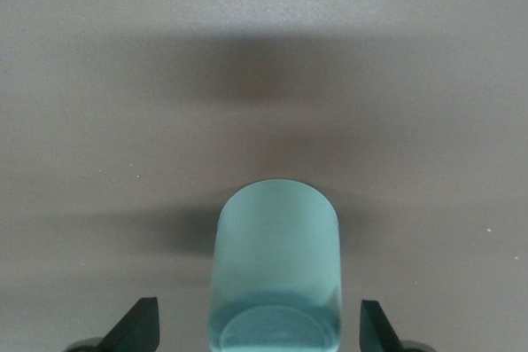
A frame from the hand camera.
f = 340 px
How far off is the blue cup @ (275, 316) from the hand's fingertips? Tell me briefly. Around 3.2 centimeters to the blue cup.
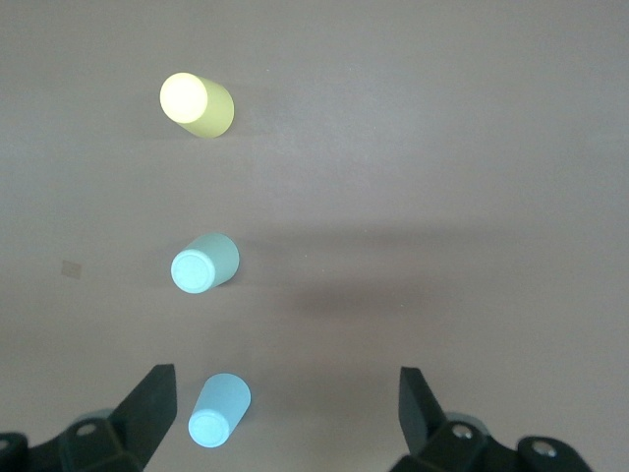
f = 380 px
How far off is the yellow cup @ (193, 100) from the hand's fingertips? Tell me briefly. Around 36.8 centimeters to the yellow cup @ (193, 100).
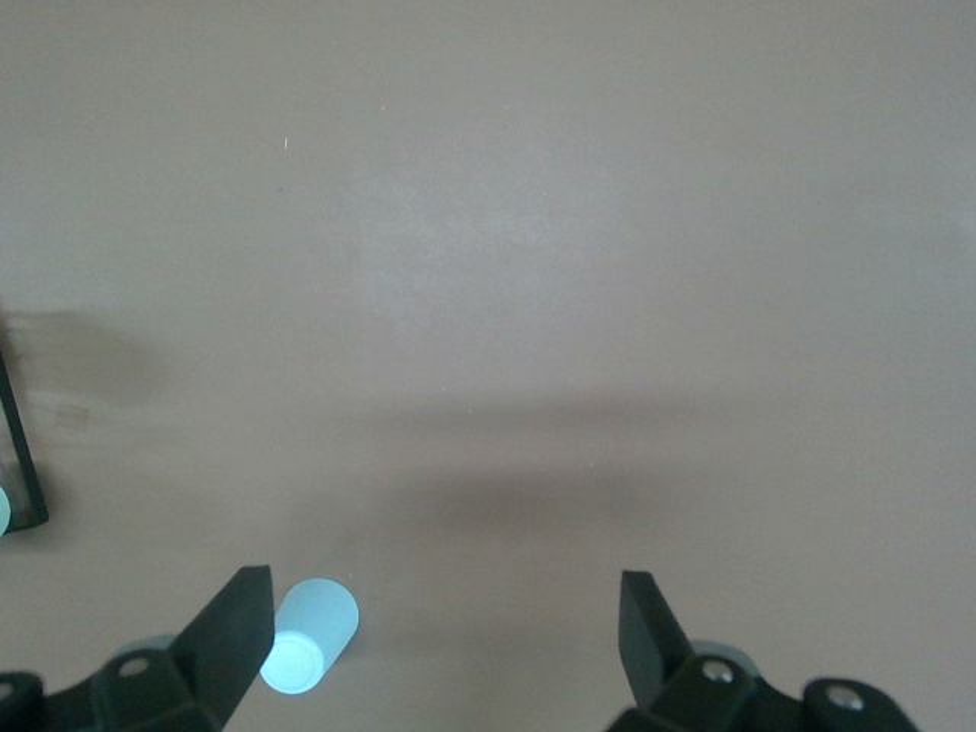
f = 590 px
How far off is the blue cup @ (316, 621) from the hand's fingertips? Tell me briefly. Around 41.2 centimeters to the blue cup @ (316, 621).
